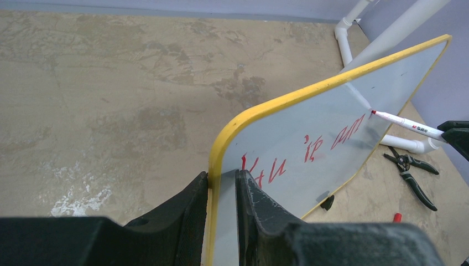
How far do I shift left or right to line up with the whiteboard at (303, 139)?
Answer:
Right 6.1cm.
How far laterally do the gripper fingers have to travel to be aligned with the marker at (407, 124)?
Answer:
Right 19.4cm.
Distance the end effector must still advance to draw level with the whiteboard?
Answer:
4.3cm.
